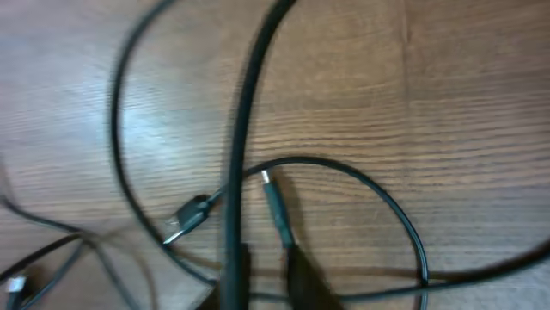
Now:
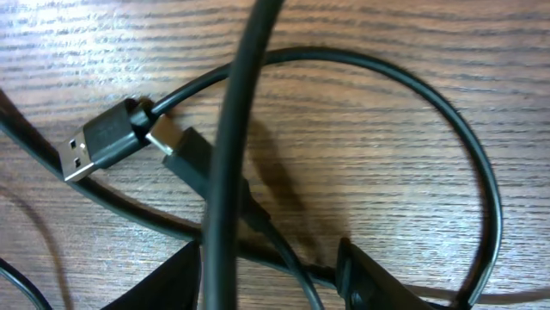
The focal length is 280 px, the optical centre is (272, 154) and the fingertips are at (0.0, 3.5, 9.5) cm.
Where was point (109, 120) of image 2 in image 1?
[187, 208]
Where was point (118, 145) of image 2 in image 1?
[192, 221]
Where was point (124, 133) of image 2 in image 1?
[195, 213]
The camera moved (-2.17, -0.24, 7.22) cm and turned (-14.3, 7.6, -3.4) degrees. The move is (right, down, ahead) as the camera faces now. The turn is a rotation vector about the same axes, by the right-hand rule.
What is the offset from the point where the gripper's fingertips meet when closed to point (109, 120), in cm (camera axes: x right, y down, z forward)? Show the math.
Same point in image 1: (187, 208)
Lens distortion: small
With the camera's turn undone = (187, 208) rotated by (14.3, -7.6, 3.4) degrees = (145, 132)
Disparity in x = 145 - 109 = 36 px
Pixels from centre = 145 - 272 = -127 px
Depth = (focal length * move right - pixels from centre * move ahead) / disparity = (280 * (-2.17) - (-127) * 7.22) / 36 = (-607.6 - (-916.94)) / 36 = 309.34 / 36 = 8.6 cm
Right of the camera = (x - centre x) * depth / focal length = (109 - 272) * 8.6 / 280 = -5.0 cm
Down from the camera = (y - centre y) * depth / focal length = (120 - 154) * 8.6 / 280 = -1.0 cm
From the fingertips = (right, down, depth) - fingertips = (-5.0, -1.0, 8.6) - (0.0, 3.5, 9.5) = (-5.0, -4.5, -0.9) cm
Would closing now pinch that exact spot? no
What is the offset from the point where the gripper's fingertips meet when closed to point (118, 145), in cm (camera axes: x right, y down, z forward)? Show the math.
Same point in image 1: (192, 221)
Lens distortion: small
With the camera's turn undone = (192, 221) rotated by (14.3, -7.6, 3.4) degrees = (151, 145)
Disparity in x = 151 - 118 = 33 px
Pixels from centre = 151 - 272 = -121 px
Depth = (focal length * move right - pixels from centre * move ahead) / disparity = (280 * (-2.17) - (-121) * 7.22) / 33 = (-607.6 - (-873.62)) / 33 = 266.02 / 33 = 8.1 cm
Right of the camera = (x - centre x) * depth / focal length = (118 - 272) * 8.1 / 280 = -4.5 cm
Down from the camera = (y - centre y) * depth / focal length = (145 - 154) * 8.1 / 280 = -0.3 cm
From the fingertips = (right, down, depth) - fingertips = (-4.5, -0.3, 8.1) - (0.0, 3.5, 9.5) = (-4.5, -3.8, -1.4) cm
Would closing now pinch that exact spot? no
